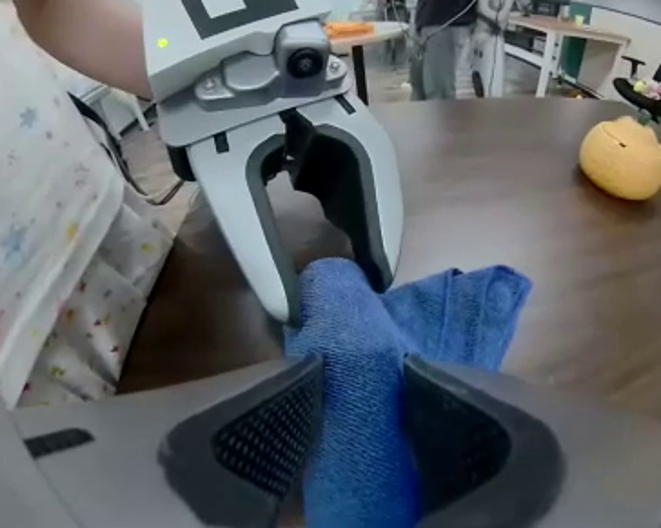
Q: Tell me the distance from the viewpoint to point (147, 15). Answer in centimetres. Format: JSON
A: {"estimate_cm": 7.8}
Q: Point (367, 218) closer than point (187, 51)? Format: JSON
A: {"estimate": false}
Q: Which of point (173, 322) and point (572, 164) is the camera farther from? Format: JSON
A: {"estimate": "point (572, 164)"}
